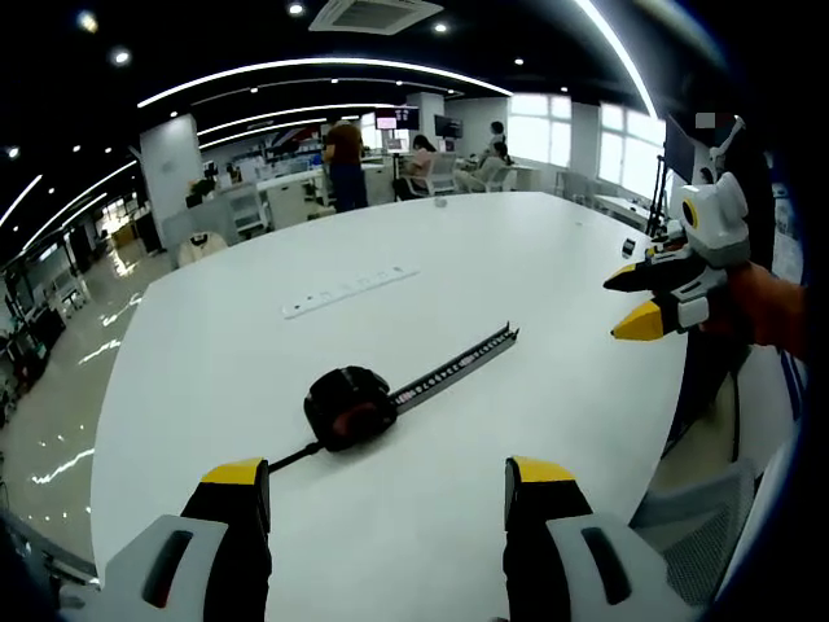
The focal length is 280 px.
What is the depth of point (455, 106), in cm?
512.0
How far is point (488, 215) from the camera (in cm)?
95.9
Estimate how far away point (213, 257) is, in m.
0.785
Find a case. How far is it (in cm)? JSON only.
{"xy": [349, 404], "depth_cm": 23.8}
